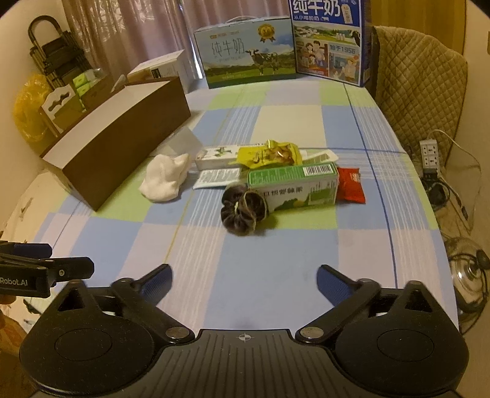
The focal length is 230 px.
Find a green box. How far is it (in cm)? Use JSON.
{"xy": [291, 187], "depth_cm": 28.2}
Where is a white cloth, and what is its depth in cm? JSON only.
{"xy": [165, 171], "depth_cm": 35.1}
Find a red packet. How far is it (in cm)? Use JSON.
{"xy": [349, 191], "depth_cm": 30.2}
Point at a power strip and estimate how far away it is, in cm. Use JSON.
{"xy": [429, 151], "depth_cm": 61.9}
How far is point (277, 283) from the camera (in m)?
0.255
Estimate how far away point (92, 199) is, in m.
0.372
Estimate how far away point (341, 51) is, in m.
0.474
